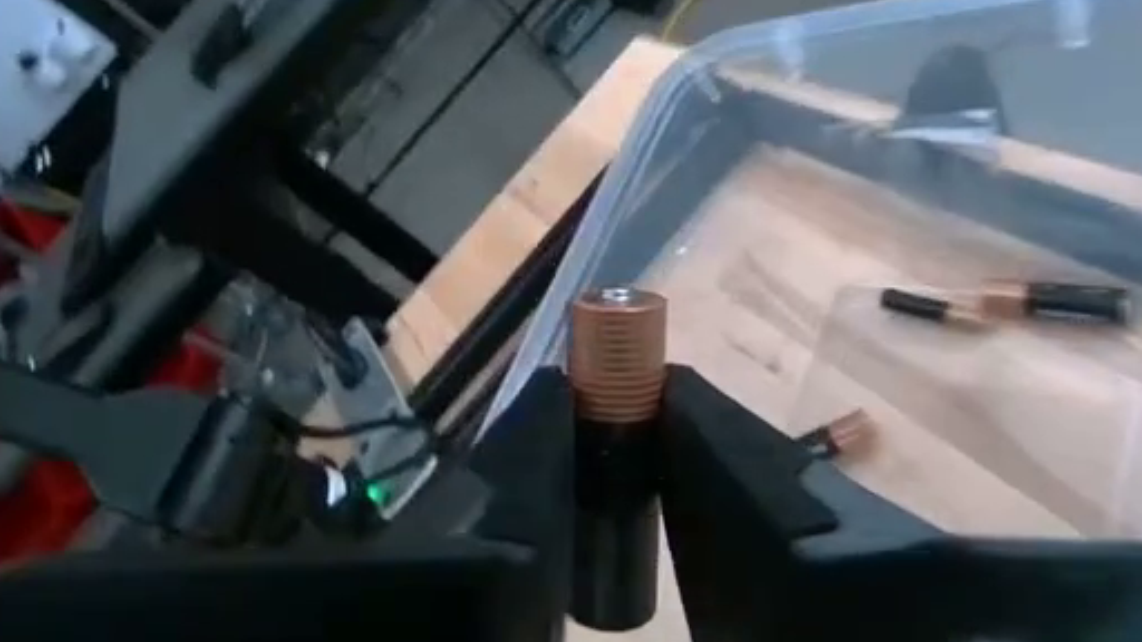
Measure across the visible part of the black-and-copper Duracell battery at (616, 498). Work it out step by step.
Real size ~ 4.7 cm
Opposite edges: (616, 288), (616, 629)
Size in pixels = 629 - 288 = 341 px
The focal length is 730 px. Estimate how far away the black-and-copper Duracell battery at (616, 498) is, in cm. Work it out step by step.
Depth = focal length * real size / size in pixels = 730 * 4.7 / 341 = 10.1 cm
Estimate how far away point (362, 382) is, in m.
0.54
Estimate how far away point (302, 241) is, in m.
0.86
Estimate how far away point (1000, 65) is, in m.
0.22
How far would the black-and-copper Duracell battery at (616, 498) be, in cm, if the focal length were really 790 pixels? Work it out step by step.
Depth = focal length * real size / size in pixels = 790 * 4.7 / 341 = 10.9 cm
